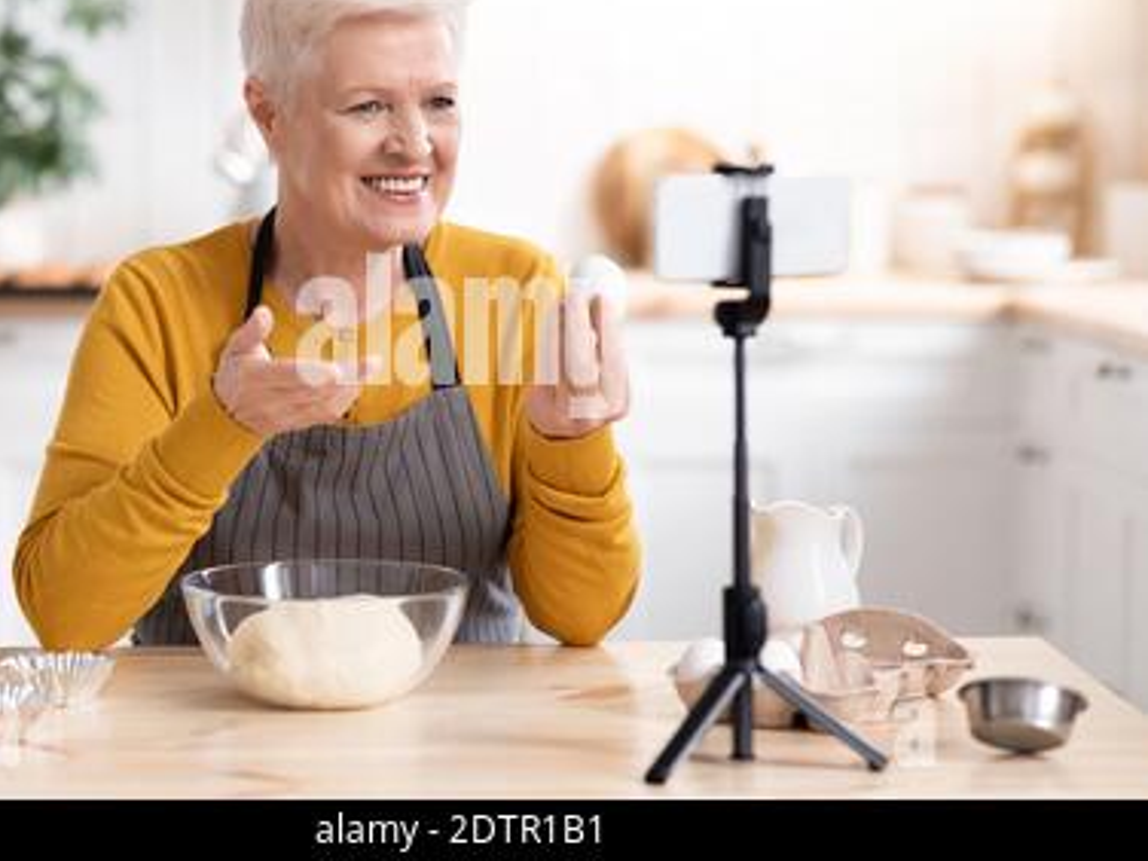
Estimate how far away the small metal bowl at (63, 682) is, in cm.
358.3
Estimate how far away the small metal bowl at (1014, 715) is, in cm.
344.2
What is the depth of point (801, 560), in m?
3.66
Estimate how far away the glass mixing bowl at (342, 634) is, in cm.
355.9
